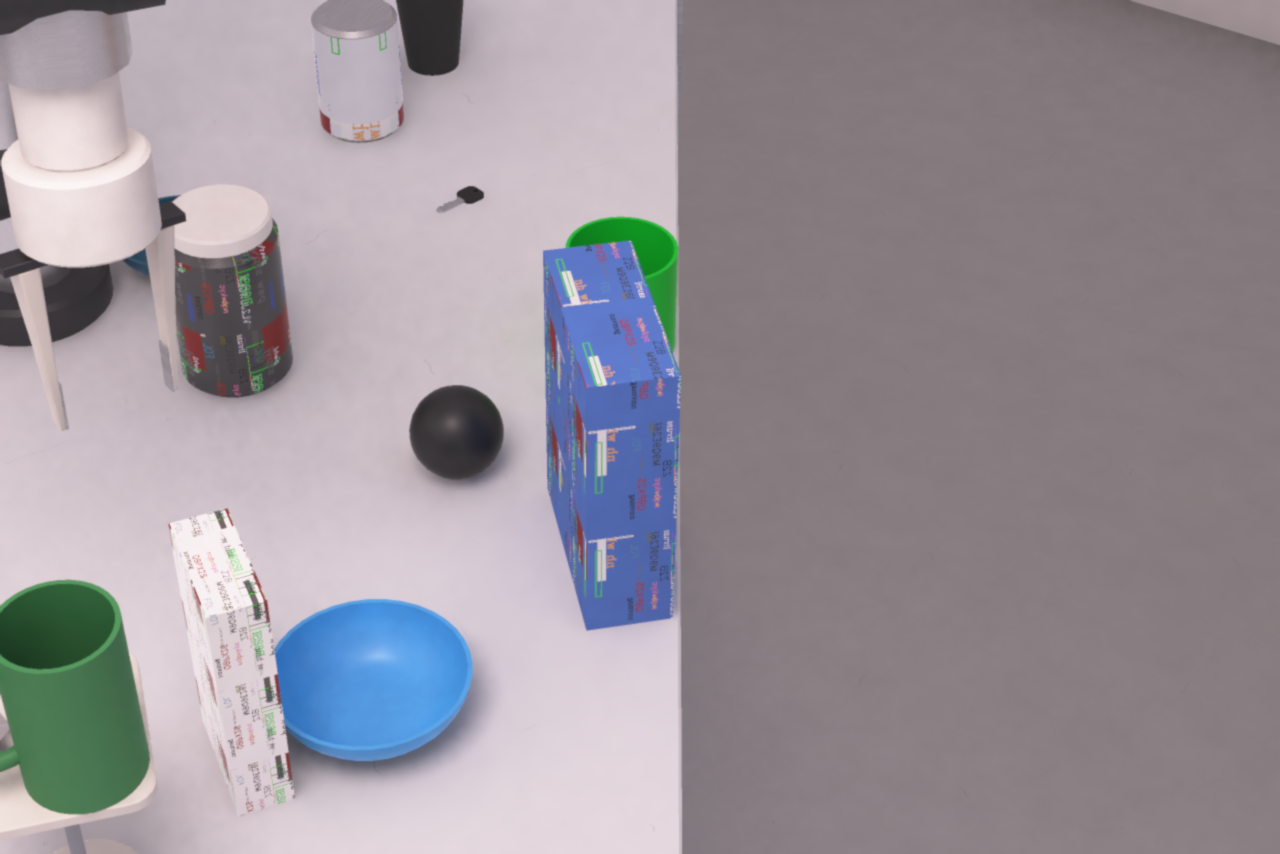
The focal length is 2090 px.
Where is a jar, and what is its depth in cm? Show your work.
Pixel: (230, 292)
Edge pixels: (216, 185), (240, 396)
Size in the image = sqrt((240 - 216)^2 + (396 - 185)^2) = 212 px
Physical size ≈ 15.7 cm
Depth = focal length * physical size / size in the image = 2090 * 15.7 / 212 = 154.8 cm
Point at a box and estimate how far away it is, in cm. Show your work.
Pixel: (611, 433)
Edge pixels: (610, 243), (617, 625)
Size in the image = sqrt((617 - 610)^2 + (625 - 243)^2) = 382 px
Physical size ≈ 25.2 cm
Depth = focal length * physical size / size in the image = 2090 * 25.2 / 382 = 137.9 cm
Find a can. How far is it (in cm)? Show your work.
Pixel: (358, 69)
Edge pixels: (316, 73), (400, 67)
Size in the image = sqrt((400 - 316)^2 + (73 - 67)^2) = 84 px
Physical size ≈ 7.2 cm
Depth = focal length * physical size / size in the image = 2090 * 7.2 / 84 = 179.1 cm
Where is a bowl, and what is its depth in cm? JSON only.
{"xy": [371, 678], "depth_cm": 134.1}
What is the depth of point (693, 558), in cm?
258.6
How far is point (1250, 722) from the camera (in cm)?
238.9
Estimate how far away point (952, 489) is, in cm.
269.2
